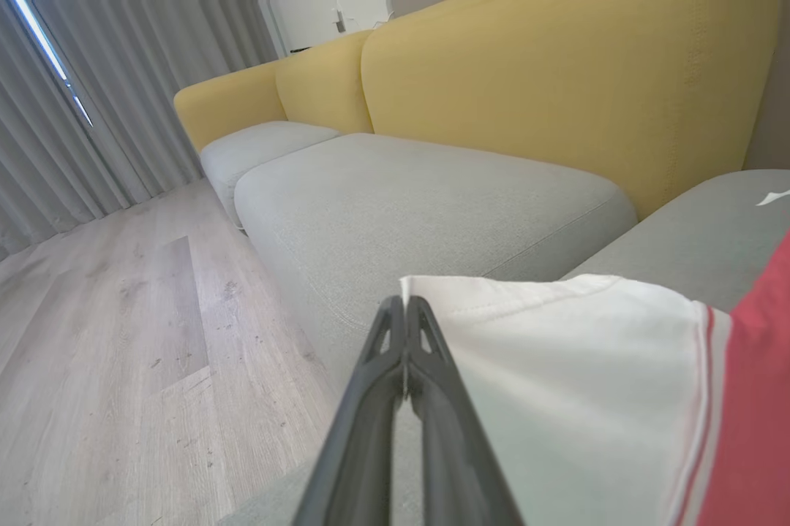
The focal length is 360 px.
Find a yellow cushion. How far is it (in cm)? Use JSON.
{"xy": [606, 86], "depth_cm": 59.7}
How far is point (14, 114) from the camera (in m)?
2.24
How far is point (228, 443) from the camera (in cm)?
74.8
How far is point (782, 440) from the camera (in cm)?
18.9
